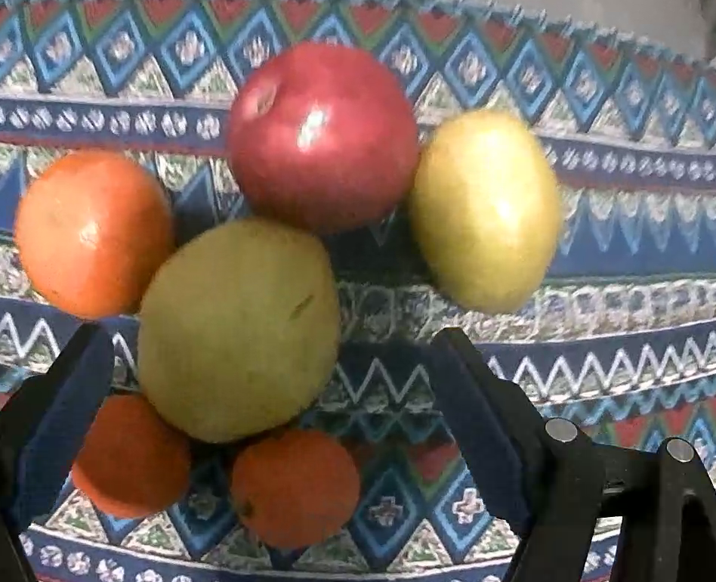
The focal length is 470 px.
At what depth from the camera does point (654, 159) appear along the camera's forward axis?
231 millimetres

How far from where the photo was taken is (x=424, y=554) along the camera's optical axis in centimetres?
17.8

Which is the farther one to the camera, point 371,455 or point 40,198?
point 371,455

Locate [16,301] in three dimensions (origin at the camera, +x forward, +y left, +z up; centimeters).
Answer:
(16.5, 14.7, -1.0)

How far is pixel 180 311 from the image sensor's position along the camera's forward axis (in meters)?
0.13

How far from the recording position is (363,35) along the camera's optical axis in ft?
0.67

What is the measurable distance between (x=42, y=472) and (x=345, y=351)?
138 mm

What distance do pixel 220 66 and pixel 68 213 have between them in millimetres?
112

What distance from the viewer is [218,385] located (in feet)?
0.43

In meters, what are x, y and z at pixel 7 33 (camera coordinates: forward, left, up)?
(0.172, 0.189, 0.136)

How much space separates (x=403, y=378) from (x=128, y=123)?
172 millimetres

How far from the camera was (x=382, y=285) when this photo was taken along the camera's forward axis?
203mm

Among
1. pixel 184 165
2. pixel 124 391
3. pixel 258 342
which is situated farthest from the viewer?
pixel 184 165

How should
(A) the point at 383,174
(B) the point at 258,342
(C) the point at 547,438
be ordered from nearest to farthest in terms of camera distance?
(C) the point at 547,438 < (B) the point at 258,342 < (A) the point at 383,174

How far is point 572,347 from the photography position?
209mm

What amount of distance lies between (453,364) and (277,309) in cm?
5.4

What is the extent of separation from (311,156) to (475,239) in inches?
2.49

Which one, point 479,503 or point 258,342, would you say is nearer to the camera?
point 258,342

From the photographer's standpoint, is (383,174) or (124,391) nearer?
(383,174)

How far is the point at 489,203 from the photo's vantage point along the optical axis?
0.15m

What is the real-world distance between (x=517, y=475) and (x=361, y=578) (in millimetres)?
132

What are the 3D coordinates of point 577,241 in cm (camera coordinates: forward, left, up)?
(22.0, -11.4, 2.1)

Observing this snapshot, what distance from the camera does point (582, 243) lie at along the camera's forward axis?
0.22m
